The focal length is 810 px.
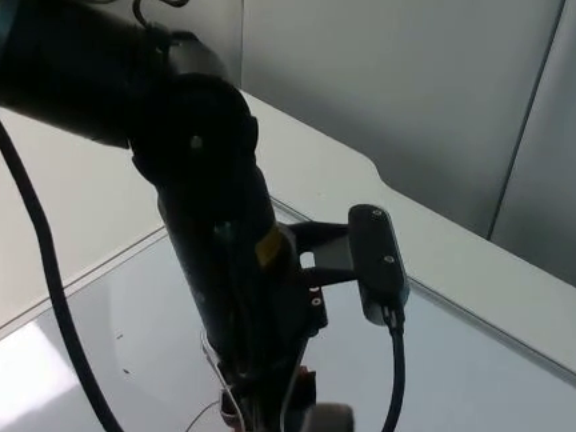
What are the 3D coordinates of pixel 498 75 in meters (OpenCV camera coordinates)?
(0.209, -0.140, 0.811)

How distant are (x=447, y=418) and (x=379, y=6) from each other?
0.451 meters

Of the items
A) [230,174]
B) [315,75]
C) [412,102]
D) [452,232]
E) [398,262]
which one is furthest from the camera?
[315,75]

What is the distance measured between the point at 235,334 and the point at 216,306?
2.1cm

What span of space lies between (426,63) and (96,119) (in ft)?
1.908

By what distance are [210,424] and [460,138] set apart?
1.421 ft

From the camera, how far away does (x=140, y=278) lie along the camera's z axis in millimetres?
730

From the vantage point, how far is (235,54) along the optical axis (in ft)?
3.474

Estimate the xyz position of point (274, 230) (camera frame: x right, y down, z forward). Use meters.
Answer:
(-0.007, 0.007, 0.406)

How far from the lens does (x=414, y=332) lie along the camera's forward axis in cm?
70.5

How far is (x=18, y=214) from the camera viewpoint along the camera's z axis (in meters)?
0.792

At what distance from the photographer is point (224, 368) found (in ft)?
1.456

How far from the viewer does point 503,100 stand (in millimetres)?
818

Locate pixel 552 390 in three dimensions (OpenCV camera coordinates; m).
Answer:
(0.221, 0.145, 0.670)

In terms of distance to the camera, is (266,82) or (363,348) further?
(266,82)

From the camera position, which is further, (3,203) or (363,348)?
(3,203)

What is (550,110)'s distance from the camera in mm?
787

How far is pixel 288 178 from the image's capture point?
0.881 m

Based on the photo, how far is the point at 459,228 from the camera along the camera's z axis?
2.738 ft

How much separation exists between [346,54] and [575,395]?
46.0 cm

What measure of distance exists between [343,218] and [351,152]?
0.124 meters

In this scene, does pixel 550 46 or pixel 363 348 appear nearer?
pixel 363 348

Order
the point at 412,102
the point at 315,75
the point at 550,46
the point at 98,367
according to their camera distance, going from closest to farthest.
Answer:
1. the point at 98,367
2. the point at 550,46
3. the point at 412,102
4. the point at 315,75
